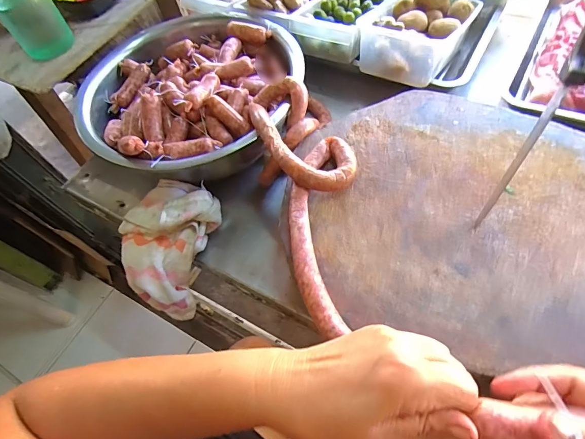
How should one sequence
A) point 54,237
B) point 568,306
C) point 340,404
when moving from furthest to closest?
point 54,237 > point 568,306 > point 340,404

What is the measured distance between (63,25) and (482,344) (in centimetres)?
80.4

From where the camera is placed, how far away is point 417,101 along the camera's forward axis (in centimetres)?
55.5

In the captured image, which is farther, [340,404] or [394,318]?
[394,318]

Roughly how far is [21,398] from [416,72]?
2.124 ft

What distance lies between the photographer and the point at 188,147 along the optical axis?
52.5 cm

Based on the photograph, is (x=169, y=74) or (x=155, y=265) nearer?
(x=155, y=265)

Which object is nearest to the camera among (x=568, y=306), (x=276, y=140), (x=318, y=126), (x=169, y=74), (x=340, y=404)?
(x=340, y=404)

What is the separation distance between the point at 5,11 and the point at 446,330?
2.598 ft

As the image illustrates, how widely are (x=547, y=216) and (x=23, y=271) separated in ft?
4.443

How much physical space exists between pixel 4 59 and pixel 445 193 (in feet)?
2.613

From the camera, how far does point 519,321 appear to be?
0.374 metres

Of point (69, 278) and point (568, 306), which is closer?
point (568, 306)

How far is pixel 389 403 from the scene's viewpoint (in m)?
0.202

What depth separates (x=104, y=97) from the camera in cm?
64.9

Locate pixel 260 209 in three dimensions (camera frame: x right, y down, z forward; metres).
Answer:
(-0.053, -0.017, 0.603)

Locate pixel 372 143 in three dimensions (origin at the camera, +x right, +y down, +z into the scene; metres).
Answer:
(0.115, -0.108, 0.525)

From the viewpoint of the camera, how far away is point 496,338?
0.367m

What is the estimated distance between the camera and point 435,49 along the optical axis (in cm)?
59.8

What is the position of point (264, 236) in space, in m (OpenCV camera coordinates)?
(-0.045, 0.027, 0.571)

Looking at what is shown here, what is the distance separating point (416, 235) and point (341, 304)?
126mm

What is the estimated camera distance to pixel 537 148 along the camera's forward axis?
0.480 metres

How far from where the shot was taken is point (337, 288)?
1.343 ft
